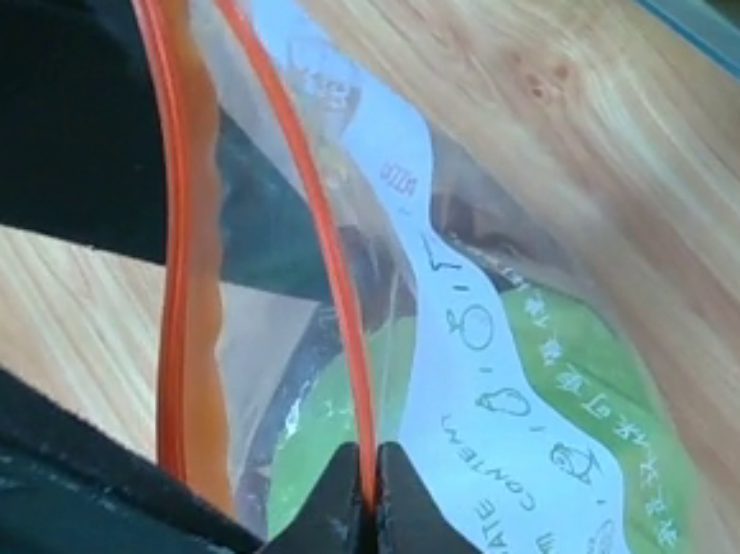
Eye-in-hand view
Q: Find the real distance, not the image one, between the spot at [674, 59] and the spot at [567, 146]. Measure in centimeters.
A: Approximately 4.8 centimeters.
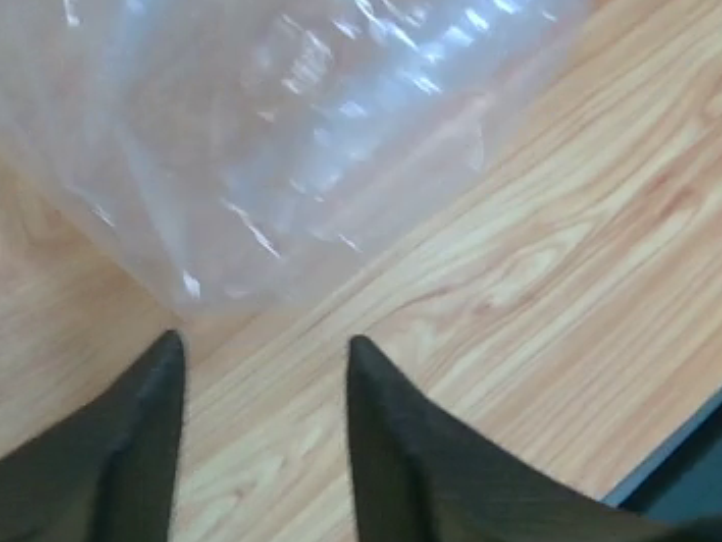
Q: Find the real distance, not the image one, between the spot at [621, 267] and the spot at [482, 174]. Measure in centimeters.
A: Approximately 5.5 centimeters.
